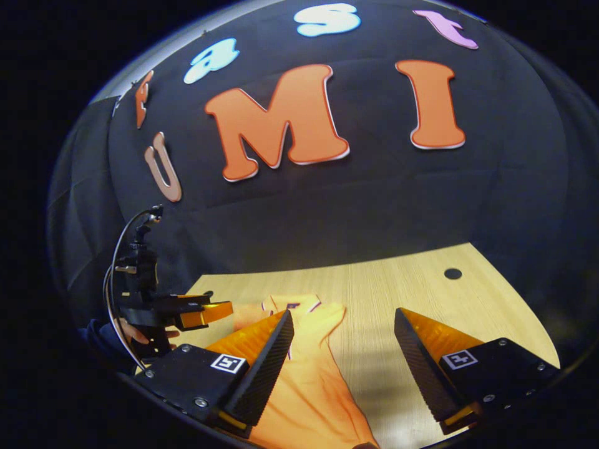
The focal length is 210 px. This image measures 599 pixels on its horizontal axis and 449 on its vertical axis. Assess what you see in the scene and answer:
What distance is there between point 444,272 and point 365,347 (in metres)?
0.32

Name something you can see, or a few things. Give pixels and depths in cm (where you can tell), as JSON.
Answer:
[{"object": "shirt", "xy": [311, 380]}, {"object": "table", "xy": [412, 280], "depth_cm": 43.8}]

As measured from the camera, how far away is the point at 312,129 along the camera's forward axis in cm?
42.1

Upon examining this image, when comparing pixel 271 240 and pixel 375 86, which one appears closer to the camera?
pixel 375 86

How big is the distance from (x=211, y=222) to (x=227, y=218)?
7.6cm

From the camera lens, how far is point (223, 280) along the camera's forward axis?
27.53 inches

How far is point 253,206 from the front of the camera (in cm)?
56.8

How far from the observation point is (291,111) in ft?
1.34

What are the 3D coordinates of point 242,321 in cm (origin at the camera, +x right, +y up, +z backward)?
(-16.1, -28.0, -45.1)

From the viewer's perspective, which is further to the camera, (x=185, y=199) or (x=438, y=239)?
(x=185, y=199)

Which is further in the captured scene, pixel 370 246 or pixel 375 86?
pixel 370 246

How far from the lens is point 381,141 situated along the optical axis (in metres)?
0.40

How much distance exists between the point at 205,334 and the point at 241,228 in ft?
1.27

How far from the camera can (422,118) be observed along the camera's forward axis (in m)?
0.34

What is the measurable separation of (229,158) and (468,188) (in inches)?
26.15

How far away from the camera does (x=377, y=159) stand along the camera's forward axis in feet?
1.39

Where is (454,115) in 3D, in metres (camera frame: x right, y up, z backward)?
(0.354, 0.315, -0.302)

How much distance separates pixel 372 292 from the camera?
0.45 m
